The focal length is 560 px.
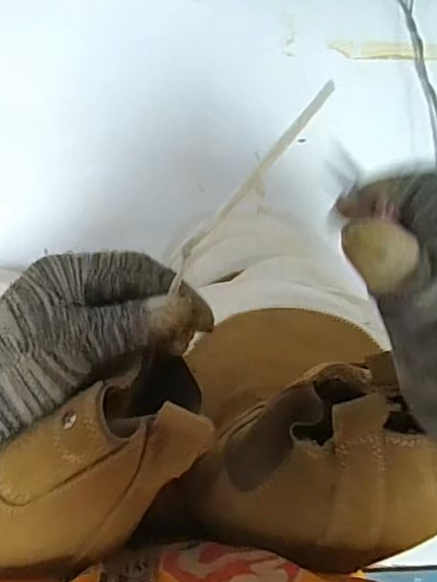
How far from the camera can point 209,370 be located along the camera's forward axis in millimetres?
406

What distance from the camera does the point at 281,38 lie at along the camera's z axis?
66.7 centimetres

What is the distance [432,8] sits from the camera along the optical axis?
698 mm

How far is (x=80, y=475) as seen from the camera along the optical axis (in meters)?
0.246

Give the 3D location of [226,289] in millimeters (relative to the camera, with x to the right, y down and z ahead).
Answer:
(4, -2, 516)

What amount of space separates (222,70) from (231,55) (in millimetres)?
22

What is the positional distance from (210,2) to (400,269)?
56.3 centimetres

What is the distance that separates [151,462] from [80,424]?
1.83 inches

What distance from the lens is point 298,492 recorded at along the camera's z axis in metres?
0.299

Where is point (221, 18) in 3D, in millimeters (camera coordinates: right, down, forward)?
(-1, -321, 661)

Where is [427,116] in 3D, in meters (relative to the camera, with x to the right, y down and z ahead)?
(0.234, -0.200, 0.675)

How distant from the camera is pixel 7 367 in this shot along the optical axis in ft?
0.785

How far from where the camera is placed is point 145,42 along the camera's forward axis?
64.0 cm

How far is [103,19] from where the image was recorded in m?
0.630

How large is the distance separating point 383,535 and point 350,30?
57.0cm

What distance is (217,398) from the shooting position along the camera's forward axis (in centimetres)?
38.4
